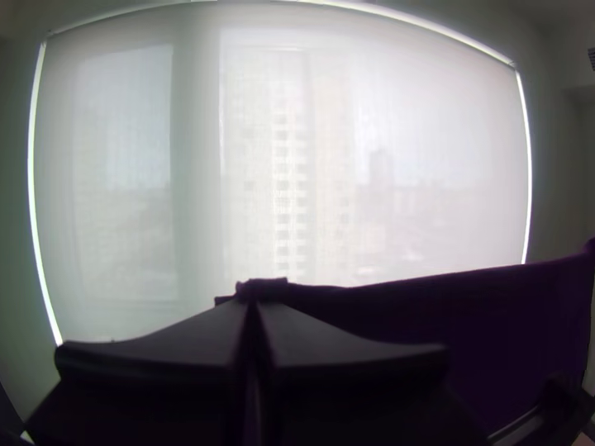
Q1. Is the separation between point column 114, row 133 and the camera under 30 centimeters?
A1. nope

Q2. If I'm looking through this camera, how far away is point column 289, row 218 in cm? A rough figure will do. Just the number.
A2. 81

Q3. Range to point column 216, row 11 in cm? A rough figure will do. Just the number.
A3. 67

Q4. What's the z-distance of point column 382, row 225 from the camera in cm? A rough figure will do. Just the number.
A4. 87

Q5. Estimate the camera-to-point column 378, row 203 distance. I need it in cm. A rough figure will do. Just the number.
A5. 85

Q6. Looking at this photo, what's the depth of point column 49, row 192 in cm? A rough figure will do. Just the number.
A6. 66

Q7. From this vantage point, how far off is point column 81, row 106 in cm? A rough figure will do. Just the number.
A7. 64

